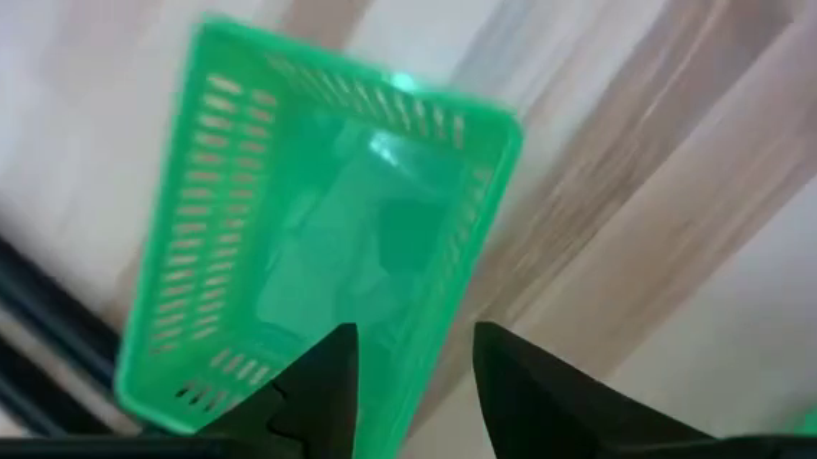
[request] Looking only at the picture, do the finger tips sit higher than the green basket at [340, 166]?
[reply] no
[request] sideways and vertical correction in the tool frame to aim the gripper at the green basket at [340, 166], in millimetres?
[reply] left 25 / up 25
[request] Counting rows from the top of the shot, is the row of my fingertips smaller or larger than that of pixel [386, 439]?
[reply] smaller
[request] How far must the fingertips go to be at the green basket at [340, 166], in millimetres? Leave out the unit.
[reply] 123
